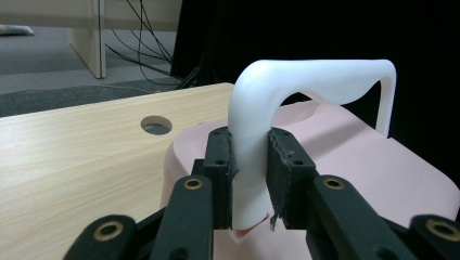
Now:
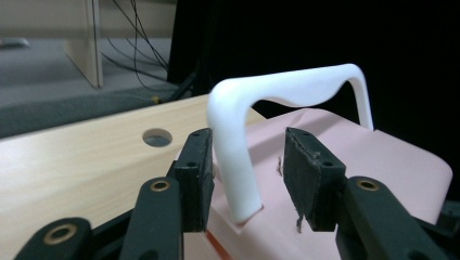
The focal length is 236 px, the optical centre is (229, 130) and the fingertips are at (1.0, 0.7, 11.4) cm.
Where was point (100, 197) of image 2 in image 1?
[92, 183]
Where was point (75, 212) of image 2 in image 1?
[64, 197]
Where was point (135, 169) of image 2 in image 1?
[131, 156]
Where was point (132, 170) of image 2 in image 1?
[128, 157]
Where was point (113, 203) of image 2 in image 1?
[104, 189]
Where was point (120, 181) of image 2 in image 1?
[115, 167]
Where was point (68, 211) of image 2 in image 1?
[56, 196]
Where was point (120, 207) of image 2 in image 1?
[114, 194]
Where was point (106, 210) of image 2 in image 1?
[98, 197]
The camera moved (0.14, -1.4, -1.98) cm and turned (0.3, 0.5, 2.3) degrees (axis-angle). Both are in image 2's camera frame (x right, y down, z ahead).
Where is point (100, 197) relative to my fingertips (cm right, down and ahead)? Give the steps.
Same point in image 1: (92, 183)
Lens distortion: small
With the camera's turn undone = (92, 183) rotated by (-0.3, -0.5, -2.3) degrees = (91, 190)
Shift in x = 91 − 100 = -9 px, too small to triangulate
Depth by eye ≈ 28.9 cm
Right of the camera ≈ -16.0 cm
Down from the camera ≈ 8.4 cm
Offset = (right, down, depth) − fingertips = (-16.0, 8.4, 28.9) − (1.0, 0.7, 11.4) = (-17.0, 7.7, 17.5) cm
Would the fingertips close on that exact spot? no
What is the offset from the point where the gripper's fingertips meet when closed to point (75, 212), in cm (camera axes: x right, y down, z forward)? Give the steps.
Same point in image 1: (64, 197)
Lens distortion: small
With the camera's turn undone = (64, 197) rotated by (-0.3, -0.5, -2.3) degrees = (64, 205)
Shift in x = 64 − 75 = -11 px
Pixels from centre = 64 − 229 = -165 px
Depth = (focal length × move right − pixels from centre × move ahead) / shift = (236 × 0.14 − (-165) × (-1.98)) / (-11) = (33.04 − 326.7) / (-11) = -293.66 / (-11) = 26.7 cm
Right of the camera ≈ -17.6 cm
Down from the camera ≈ 9.5 cm
Offset = (right, down, depth) − fingertips = (-17.6, 9.5, 26.7) − (1.0, 0.7, 11.4) = (-18.6, 8.8, 15.3) cm
Would the fingertips close on that exact spot? no
